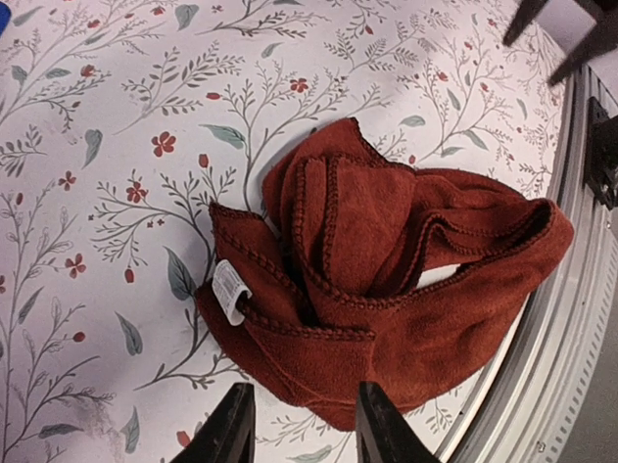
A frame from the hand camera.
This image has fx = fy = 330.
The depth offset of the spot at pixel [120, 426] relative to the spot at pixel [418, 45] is -12 cm.
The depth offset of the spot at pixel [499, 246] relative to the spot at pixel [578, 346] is -5 cm.
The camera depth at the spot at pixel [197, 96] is 20 cm.
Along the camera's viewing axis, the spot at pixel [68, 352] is 15 cm out.
